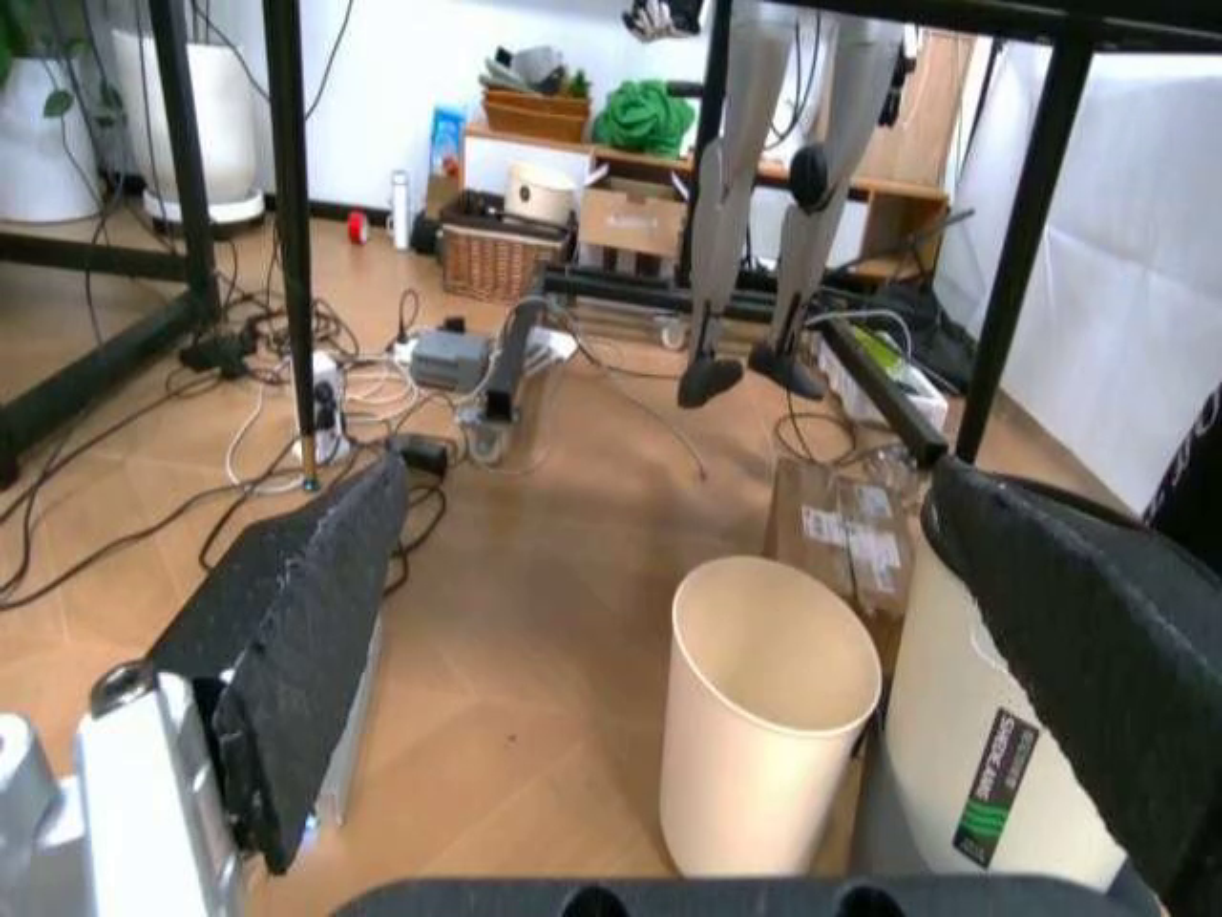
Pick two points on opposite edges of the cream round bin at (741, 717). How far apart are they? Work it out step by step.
True size ≈ 19.7 cm
Edges: (668, 713), (862, 726)
Size in pixels = √((862 - 668)² + (726 - 713)²) = 194 px
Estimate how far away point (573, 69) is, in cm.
242.1
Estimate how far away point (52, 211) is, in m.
2.187
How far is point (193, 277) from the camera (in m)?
1.669
